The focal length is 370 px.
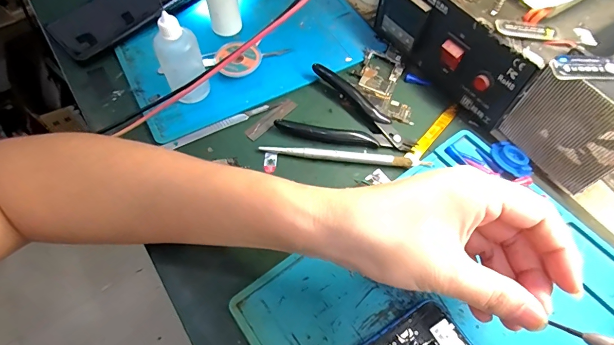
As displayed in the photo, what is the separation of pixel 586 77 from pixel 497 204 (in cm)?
12.9

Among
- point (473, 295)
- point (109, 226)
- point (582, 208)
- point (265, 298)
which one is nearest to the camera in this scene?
point (473, 295)

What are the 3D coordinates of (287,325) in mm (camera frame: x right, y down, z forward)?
(-13, 103, 247)

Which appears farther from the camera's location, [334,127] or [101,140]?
[334,127]

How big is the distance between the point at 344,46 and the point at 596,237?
10.93 inches

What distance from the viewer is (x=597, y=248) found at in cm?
27.7

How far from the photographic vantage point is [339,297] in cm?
25.7

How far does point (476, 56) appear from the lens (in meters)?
0.29

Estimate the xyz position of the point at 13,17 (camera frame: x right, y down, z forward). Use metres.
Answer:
(-0.606, -0.321, 0.758)

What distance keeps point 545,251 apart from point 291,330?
0.526 feet

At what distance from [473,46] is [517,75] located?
4.2 cm

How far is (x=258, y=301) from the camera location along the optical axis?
0.834 feet

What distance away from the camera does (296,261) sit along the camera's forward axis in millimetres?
269

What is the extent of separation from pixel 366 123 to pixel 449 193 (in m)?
0.16

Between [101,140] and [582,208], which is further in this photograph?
[582,208]

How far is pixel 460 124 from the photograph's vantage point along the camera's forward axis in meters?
0.34

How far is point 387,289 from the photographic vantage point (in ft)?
0.85

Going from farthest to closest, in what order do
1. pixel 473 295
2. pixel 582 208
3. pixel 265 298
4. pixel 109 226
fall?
pixel 582 208
pixel 265 298
pixel 109 226
pixel 473 295

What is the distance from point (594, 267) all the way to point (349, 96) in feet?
0.78

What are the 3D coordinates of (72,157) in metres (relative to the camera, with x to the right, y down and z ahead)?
(-0.149, -0.010, 0.233)

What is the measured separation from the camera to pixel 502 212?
19.3 cm

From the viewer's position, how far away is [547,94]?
0.27m
